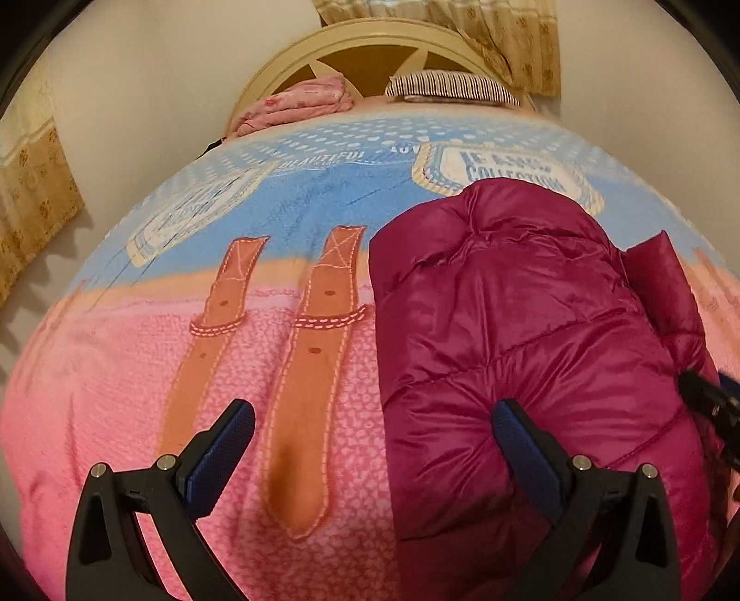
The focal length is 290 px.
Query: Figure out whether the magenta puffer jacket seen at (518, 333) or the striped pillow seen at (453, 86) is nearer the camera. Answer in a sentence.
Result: Between the striped pillow seen at (453, 86) and the magenta puffer jacket seen at (518, 333), the one closer to the camera is the magenta puffer jacket.
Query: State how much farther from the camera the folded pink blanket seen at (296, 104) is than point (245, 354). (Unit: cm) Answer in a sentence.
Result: Behind point (245, 354), at a greater camera distance, sits the folded pink blanket seen at (296, 104), by 76.9 cm.
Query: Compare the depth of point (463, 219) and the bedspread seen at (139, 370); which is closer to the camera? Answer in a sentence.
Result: Of the bedspread seen at (139, 370) and point (463, 219), the one nearer the lens is point (463, 219).
